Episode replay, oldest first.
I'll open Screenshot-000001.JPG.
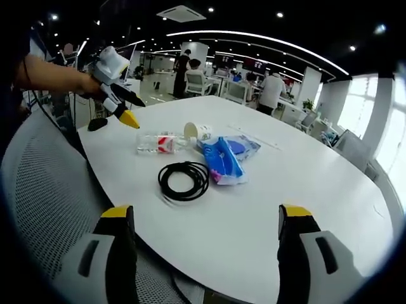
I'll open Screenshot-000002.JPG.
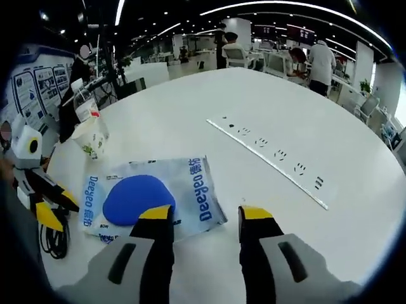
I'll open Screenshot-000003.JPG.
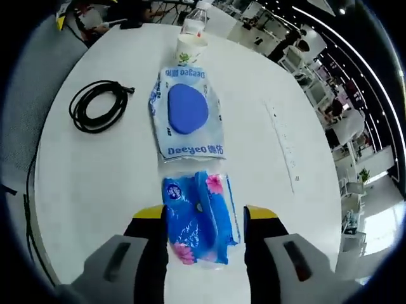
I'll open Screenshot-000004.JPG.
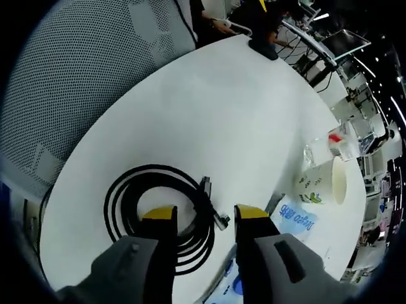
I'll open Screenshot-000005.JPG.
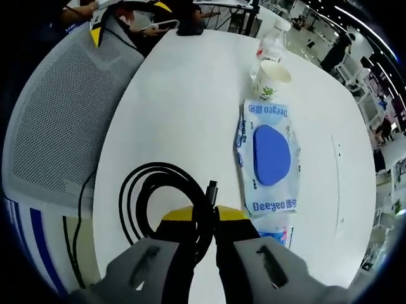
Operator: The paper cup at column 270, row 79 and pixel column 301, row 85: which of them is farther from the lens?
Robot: It would be pixel column 301, row 85.
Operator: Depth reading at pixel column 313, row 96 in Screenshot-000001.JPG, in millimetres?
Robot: Depth: 3714 millimetres.
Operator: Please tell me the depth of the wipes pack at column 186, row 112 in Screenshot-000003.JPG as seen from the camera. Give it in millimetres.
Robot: Approximately 228 millimetres.
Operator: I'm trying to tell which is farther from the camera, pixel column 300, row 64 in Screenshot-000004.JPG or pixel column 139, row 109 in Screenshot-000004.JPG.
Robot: The farther one is pixel column 300, row 64 in Screenshot-000004.JPG.
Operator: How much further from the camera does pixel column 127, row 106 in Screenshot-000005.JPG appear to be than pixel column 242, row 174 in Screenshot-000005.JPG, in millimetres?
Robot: 39 millimetres more distance.
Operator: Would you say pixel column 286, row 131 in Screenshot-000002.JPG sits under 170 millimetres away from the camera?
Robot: no
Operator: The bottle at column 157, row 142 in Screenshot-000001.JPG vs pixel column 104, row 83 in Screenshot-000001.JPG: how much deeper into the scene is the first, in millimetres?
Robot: The gap is 152 millimetres.
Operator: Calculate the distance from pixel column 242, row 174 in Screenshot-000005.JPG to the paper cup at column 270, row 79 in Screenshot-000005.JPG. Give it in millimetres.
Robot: 177 millimetres or so.
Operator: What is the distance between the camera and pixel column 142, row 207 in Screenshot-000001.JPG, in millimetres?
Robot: Close to 225 millimetres.
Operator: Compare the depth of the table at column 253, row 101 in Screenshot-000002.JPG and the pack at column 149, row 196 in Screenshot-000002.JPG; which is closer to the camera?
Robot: It looks like the pack is nearer.
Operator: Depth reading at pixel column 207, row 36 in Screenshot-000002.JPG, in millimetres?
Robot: It's 3990 millimetres away.
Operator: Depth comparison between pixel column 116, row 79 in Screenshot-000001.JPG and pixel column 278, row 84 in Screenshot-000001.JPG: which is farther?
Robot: Pixel column 278, row 84 in Screenshot-000001.JPG is further.
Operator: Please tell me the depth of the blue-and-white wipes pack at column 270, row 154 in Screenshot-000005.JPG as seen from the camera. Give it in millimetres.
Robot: I'd say 213 millimetres.
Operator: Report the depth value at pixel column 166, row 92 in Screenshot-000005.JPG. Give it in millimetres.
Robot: 259 millimetres or so.
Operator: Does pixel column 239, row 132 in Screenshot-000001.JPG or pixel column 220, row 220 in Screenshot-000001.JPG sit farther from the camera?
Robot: That's pixel column 239, row 132 in Screenshot-000001.JPG.
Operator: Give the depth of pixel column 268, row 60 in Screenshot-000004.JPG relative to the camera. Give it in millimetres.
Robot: Roughly 295 millimetres from the viewpoint.
